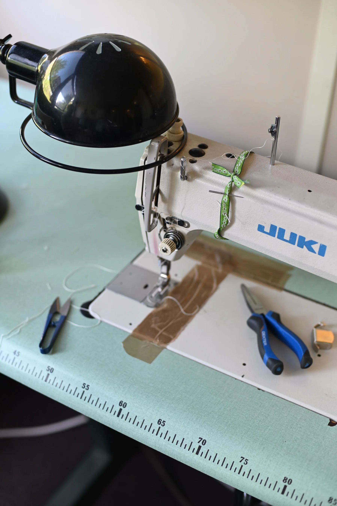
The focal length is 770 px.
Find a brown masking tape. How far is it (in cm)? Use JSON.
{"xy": [199, 292], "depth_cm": 102.9}
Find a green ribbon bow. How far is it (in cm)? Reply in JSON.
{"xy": [229, 189], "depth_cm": 85.6}
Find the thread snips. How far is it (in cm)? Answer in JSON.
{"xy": [54, 323], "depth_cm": 98.6}
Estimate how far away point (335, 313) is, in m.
1.001
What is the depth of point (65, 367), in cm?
94.0
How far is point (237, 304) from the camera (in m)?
1.013
